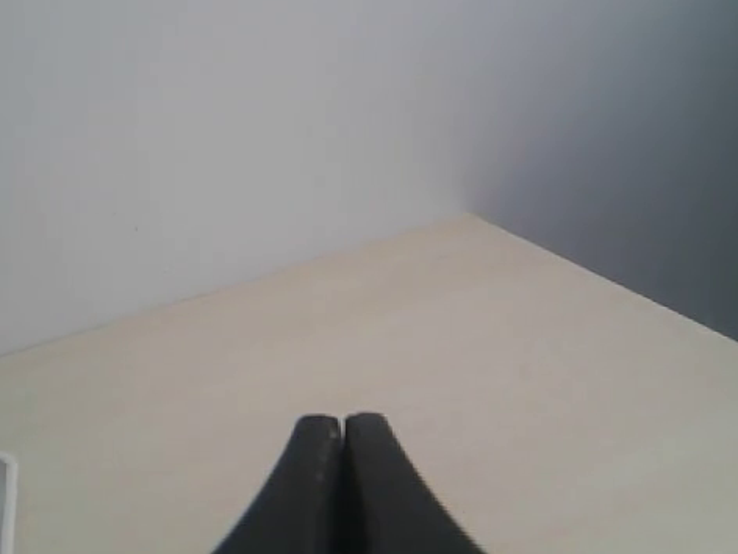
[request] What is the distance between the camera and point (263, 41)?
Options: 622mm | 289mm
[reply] 622mm
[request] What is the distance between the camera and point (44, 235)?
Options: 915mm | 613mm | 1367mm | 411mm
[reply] 613mm
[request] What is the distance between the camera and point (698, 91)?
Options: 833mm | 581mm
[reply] 833mm
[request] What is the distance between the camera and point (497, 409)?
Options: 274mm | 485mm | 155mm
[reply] 485mm
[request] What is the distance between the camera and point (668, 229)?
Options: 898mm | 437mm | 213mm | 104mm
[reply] 898mm
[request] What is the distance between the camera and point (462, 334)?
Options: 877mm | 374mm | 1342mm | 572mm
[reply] 572mm
